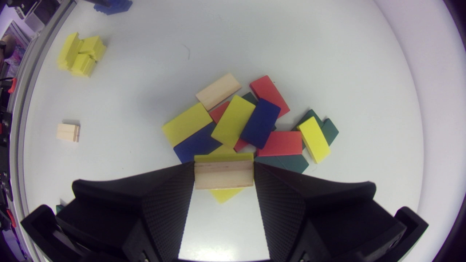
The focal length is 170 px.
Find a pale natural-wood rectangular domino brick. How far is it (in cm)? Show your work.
Location: (214, 94)
Edges: (201, 103), (235, 79)
Size in pixels = √((235 − 201)² + (103 − 79)²) = 42 px
True size ≈ 3.9 cm
Distance from the camera = focal length × true size / size in pixels = 170 × 3.9 / 42 = 15.8 cm
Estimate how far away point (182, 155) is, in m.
0.136
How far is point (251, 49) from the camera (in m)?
0.168
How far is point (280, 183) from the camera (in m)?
0.078
